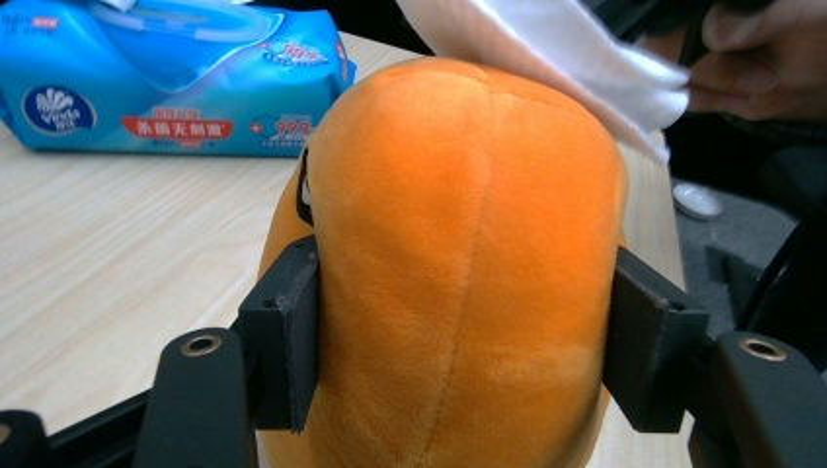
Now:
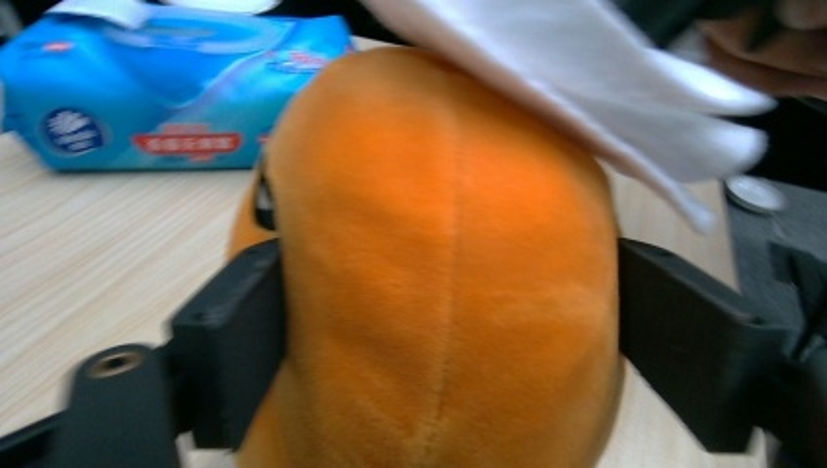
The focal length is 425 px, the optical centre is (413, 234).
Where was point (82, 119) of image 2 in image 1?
[67, 98]
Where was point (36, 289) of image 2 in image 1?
[25, 267]
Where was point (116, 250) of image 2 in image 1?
[106, 231]
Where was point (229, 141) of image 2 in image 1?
[220, 128]
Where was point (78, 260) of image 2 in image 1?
[68, 240]
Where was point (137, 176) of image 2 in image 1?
[122, 158]
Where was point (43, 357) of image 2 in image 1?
[40, 334]
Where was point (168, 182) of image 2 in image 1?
[155, 166]
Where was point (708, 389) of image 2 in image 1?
on the gripper
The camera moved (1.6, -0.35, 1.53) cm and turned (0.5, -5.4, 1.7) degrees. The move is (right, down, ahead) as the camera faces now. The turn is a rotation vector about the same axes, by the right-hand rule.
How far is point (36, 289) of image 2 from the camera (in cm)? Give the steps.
Match in image 1: (25, 267)
Lens distortion: small
With the camera's turn undone = (25, 267) rotated by (-0.5, 5.4, -1.7) degrees = (94, 278)
Disparity in x = 94 − 36 = 58 px
Pixels from centre = 94 − 413 = -319 px
Depth = (focal length × move right − pixels from centre × move ahead) / disparity = (425 × 1.6 − (-319) × 1.53) / 58 = (680 − (-488.07)) / 58 = 1168.07 / 58 = 20.1 cm
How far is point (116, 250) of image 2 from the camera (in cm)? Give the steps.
Match in image 1: (106, 231)
Lens distortion: small
With the camera's turn undone = (106, 231) rotated by (-0.5, 5.4, -1.7) degrees = (163, 243)
Disparity in x = 163 − 116 = 47 px
Pixels from centre = 163 − 413 = -250 px
Depth = (focal length × move right − pixels from centre × move ahead) / disparity = (425 × 1.6 − (-250) × 1.53) / 47 = (680 − (-382.5)) / 47 = 1062.5 / 47 = 22.6 cm
